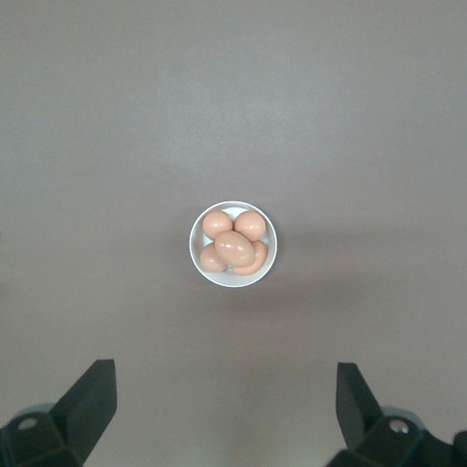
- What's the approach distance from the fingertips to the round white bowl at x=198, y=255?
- approximately 36.7 centimetres
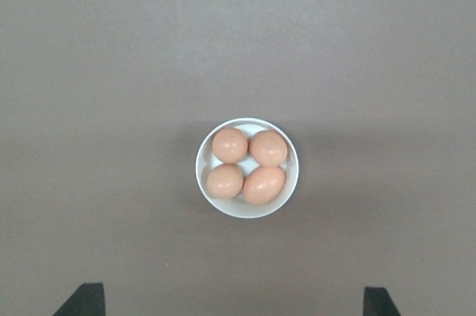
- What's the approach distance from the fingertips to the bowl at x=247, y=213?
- approximately 35.2 centimetres
